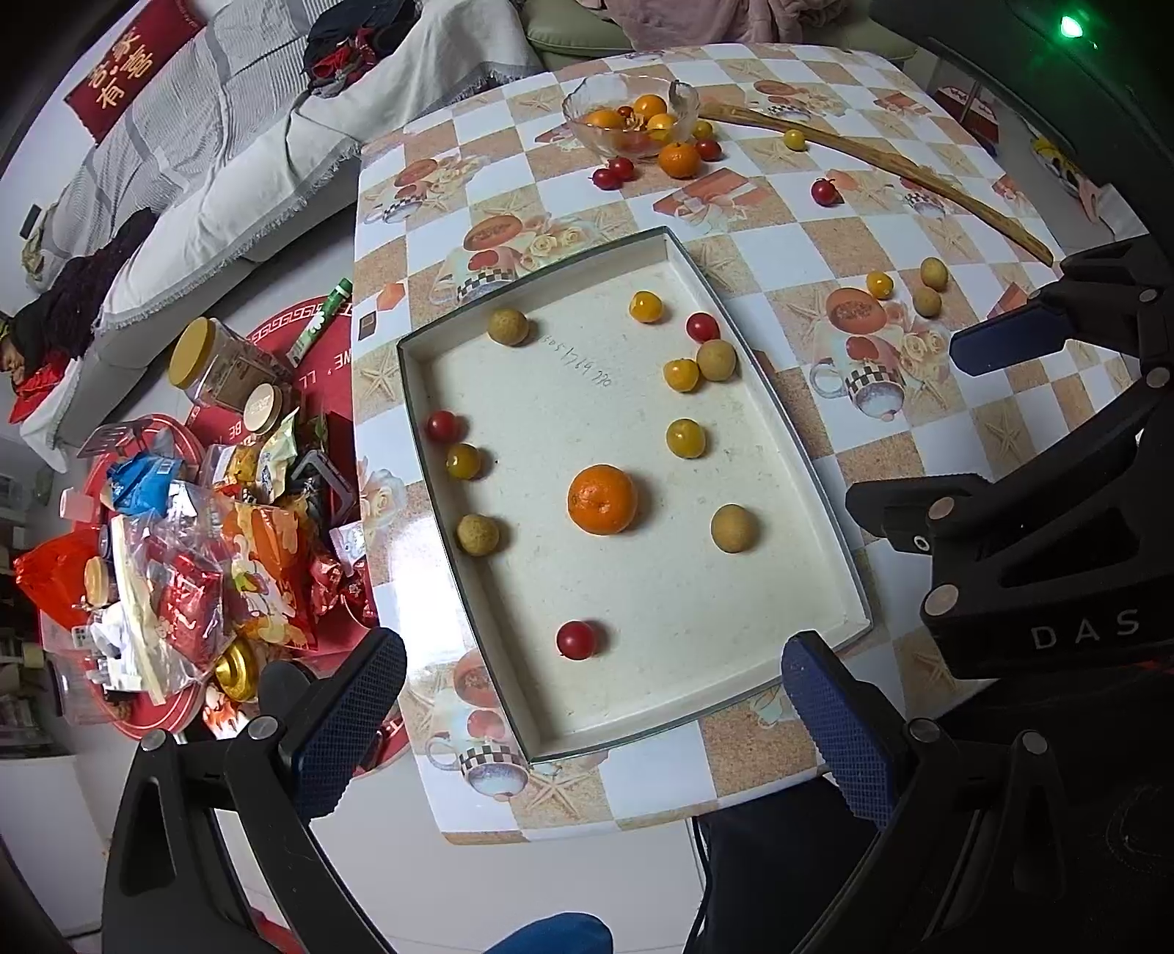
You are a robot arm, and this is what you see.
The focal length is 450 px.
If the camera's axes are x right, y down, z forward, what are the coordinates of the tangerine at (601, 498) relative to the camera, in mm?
(5, -1, 241)
